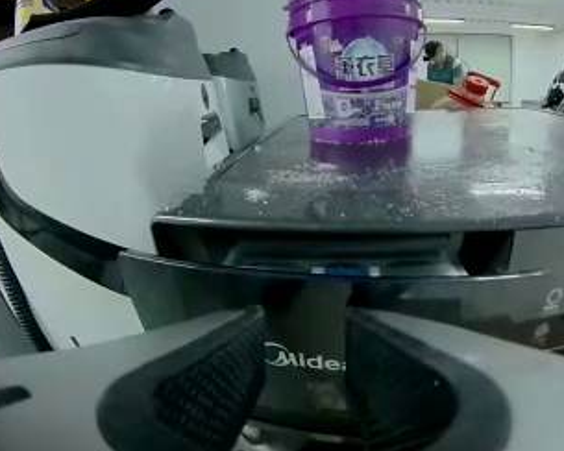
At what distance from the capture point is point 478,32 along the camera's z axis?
395.3 cm

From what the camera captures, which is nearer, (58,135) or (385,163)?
(385,163)

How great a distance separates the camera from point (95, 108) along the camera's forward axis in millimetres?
319

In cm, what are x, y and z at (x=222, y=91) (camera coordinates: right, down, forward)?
(-22.6, -48.7, 94.1)

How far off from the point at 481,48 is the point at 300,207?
6.652 metres

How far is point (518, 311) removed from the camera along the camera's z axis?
0.330 ft

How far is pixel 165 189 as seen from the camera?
1.349 feet

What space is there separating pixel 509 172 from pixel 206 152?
47.5 centimetres

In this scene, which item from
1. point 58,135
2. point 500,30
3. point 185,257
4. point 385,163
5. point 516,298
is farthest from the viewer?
point 500,30

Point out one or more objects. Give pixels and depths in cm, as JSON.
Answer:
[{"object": "washing machine", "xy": [524, 200], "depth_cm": 12.5}]

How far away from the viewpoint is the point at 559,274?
11.4 centimetres

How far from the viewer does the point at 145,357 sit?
6.8 cm

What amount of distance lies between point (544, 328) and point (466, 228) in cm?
9.4

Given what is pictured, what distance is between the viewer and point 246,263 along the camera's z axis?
0.521ft

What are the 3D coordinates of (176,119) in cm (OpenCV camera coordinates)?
(-17.7, -17.0, 42.4)

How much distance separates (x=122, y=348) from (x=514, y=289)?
14.5 cm

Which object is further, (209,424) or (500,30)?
(500,30)

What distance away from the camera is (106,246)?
38.8 centimetres
